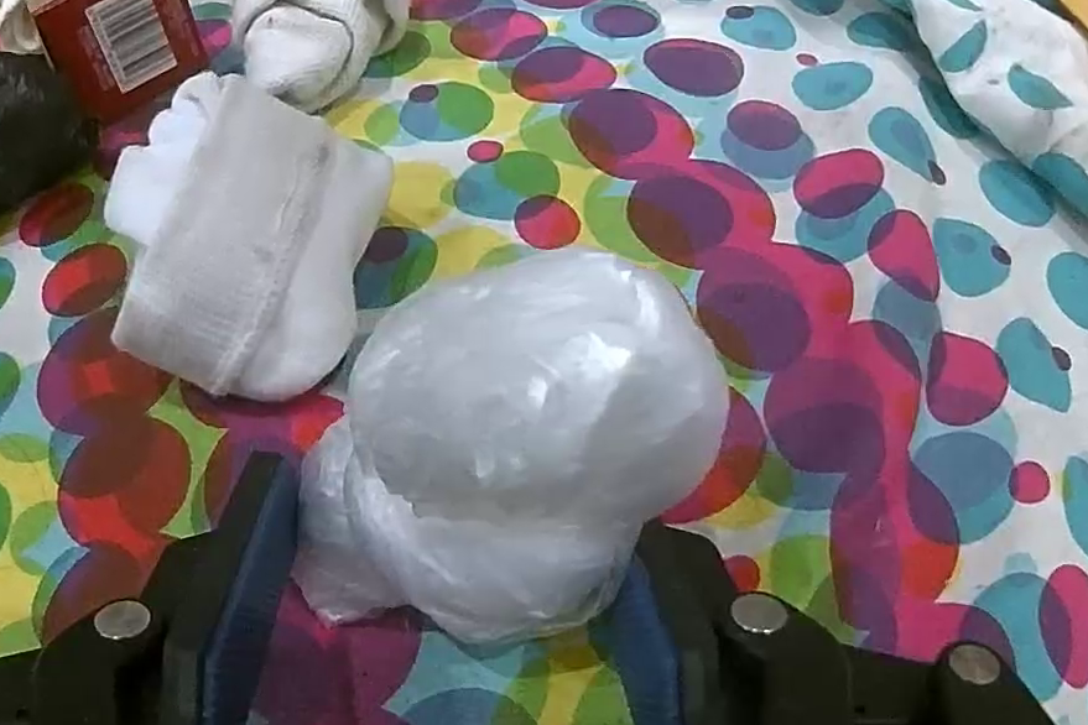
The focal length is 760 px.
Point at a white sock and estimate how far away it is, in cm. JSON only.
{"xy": [248, 212], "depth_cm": 12.6}
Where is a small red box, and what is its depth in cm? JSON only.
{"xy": [110, 10], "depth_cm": 19.1}
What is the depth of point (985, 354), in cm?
12.9
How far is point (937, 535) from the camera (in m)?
0.11
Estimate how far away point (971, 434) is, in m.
0.12
